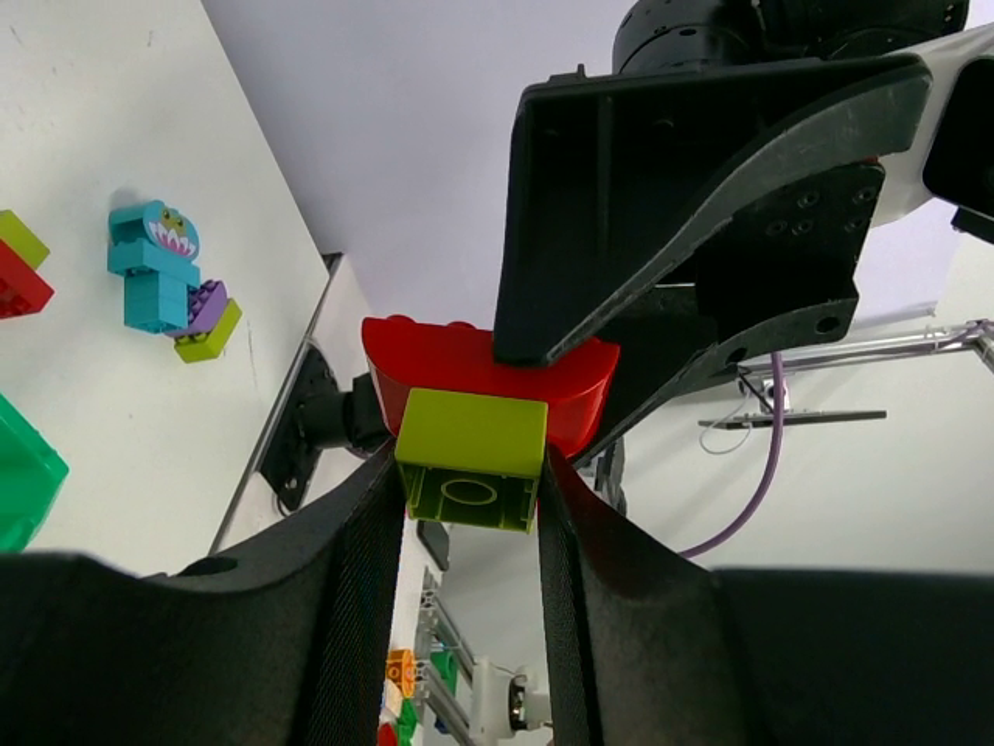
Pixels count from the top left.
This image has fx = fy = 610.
On the image's horizontal axis, does the yellow-green brick at (25, 241) fall left or right of the yellow-green lego at (471, 449)?
[a] right [b] left
-> [b]
Left or right: which way does the yellow-green brick at (25, 241) travel to reach the red lego at (412, 356) in this shot?
[a] right [b] left
-> [a]
Does the yellow-green lego at (471, 449) have a width larger than 4.6 cm?
[a] No [b] Yes
-> [a]
Taking the yellow-green brick at (25, 241) as the reference, is the red lego at (412, 356) farther or closer from the camera's point of view?
[a] farther [b] closer
-> [b]
If a person carried the yellow-green lego at (471, 449) to the yellow-green brick at (25, 241), would they be moving it farther from the camera or closer to the camera?
[a] closer [b] farther
-> [b]
To land on the red lego at (412, 356), should the yellow-green brick at (25, 241) move up or down on screen?
[a] up [b] down
-> [b]
